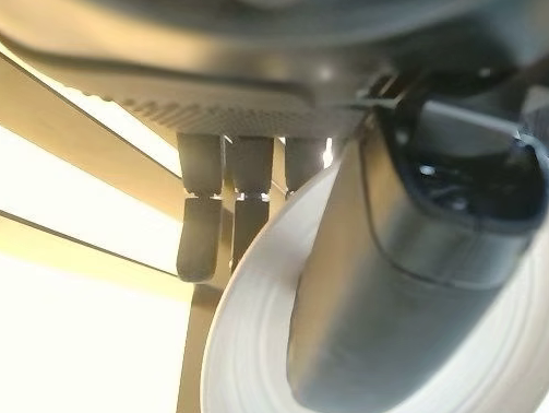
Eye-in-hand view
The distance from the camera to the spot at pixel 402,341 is 6.9 cm.
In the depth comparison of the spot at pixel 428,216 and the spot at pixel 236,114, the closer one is the spot at pixel 428,216.
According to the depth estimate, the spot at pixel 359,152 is 6.4 cm from the camera.
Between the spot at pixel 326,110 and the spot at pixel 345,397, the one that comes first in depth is the spot at pixel 326,110.
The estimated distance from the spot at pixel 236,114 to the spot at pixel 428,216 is 4.9 cm.
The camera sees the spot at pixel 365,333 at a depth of 7.2 cm.
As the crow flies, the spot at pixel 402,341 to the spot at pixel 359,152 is 4.2 cm.
